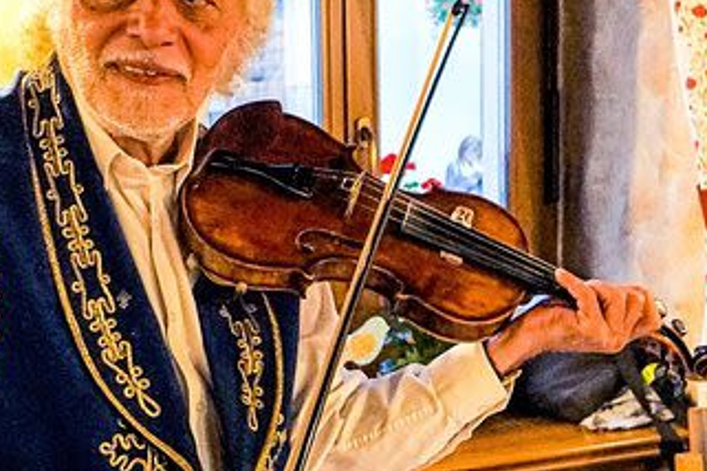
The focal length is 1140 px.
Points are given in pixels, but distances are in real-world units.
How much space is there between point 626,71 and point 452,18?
5.13 feet

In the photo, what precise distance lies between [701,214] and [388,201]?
61.4 inches

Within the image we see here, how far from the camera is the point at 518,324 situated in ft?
5.04

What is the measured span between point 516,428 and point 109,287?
164cm

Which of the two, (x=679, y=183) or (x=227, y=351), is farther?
(x=679, y=183)

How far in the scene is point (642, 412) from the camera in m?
2.69

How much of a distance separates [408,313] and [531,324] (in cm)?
17

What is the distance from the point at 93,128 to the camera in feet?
4.40

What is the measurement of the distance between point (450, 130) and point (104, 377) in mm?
1851

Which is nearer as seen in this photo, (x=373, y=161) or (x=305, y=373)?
(x=305, y=373)

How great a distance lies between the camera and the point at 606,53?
285 cm

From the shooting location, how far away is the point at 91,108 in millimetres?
1342

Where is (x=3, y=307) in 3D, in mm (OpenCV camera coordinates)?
(-356, 74, 1226)

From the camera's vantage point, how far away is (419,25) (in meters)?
2.85

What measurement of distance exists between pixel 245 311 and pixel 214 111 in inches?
53.2

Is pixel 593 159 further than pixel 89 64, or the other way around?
pixel 593 159

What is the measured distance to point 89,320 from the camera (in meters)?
1.25

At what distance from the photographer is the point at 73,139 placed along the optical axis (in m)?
1.32

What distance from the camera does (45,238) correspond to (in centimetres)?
126

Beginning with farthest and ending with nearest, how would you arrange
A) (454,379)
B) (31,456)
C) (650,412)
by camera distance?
1. (650,412)
2. (454,379)
3. (31,456)

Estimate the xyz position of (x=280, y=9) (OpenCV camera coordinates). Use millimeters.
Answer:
(-166, -530, 2734)

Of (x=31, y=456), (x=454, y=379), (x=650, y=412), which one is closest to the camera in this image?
(x=31, y=456)

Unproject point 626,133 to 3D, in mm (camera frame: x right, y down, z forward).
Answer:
(686, -259, 2815)
